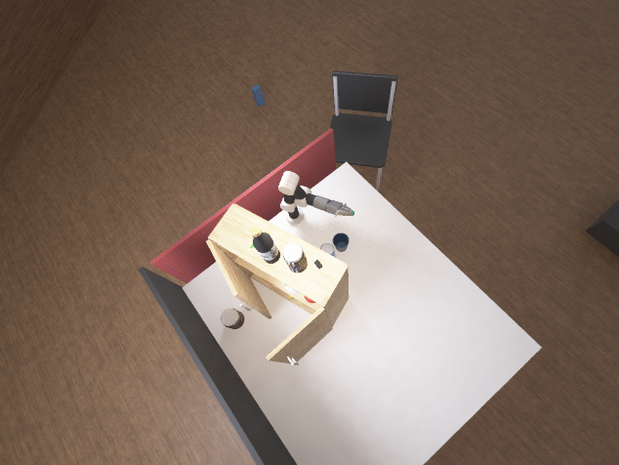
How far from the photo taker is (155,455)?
2.29 metres

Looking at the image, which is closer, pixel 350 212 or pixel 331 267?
pixel 331 267

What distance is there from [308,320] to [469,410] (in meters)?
0.86

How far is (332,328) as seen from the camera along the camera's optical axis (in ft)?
5.17

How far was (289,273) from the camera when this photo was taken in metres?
1.15

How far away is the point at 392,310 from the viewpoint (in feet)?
5.25

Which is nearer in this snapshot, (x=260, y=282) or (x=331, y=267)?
(x=331, y=267)

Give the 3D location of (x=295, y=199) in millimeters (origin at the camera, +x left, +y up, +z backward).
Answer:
(66, 152, -1620)

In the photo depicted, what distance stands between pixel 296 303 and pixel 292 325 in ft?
0.34

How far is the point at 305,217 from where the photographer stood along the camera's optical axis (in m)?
1.82

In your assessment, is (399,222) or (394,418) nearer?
(394,418)

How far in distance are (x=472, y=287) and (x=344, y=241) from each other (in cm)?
62.7

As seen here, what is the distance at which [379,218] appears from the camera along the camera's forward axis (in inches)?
69.96

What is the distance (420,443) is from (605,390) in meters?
1.59

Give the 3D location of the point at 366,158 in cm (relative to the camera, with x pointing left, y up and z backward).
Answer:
(-39.8, 51.4, -242.3)

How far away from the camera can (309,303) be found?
4.507ft

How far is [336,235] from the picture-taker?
1679mm
